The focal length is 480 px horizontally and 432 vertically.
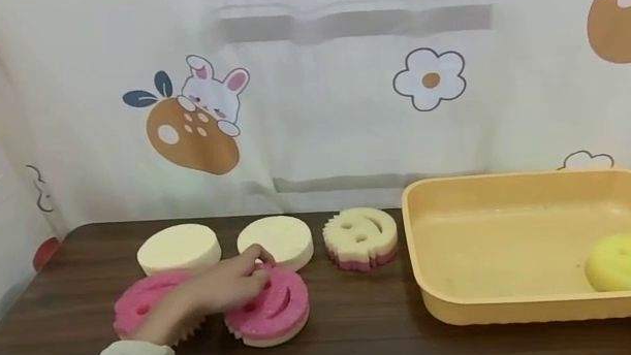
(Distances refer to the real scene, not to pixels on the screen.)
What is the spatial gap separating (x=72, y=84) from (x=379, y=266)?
1.523 feet

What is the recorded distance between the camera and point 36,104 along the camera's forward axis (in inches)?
26.04

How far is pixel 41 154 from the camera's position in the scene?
0.703m

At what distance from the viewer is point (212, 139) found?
0.652 m

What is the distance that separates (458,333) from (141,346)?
33.2 centimetres

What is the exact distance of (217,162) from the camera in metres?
0.680

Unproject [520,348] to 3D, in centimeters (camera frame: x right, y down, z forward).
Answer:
(22.6, 21.0, 50.2)

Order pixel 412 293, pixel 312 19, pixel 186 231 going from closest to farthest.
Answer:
pixel 312 19
pixel 412 293
pixel 186 231

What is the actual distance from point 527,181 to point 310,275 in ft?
1.129

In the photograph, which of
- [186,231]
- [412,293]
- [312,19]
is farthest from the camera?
[186,231]

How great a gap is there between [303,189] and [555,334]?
39.3 centimetres

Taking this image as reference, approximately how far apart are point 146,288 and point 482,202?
0.464m

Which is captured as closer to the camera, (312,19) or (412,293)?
(312,19)

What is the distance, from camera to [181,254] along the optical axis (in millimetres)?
657

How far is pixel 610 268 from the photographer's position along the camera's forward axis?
53.3 centimetres

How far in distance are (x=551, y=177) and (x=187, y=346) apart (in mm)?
544

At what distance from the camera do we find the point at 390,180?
26.94 inches

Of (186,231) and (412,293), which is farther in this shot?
(186,231)

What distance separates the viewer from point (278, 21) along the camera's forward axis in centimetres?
53.6

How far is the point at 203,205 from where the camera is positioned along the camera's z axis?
2.489ft

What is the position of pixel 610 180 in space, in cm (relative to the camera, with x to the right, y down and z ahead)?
(43.2, 0.4, 66.2)

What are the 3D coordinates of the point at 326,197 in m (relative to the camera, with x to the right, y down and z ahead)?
(0.017, 0.033, 0.718)
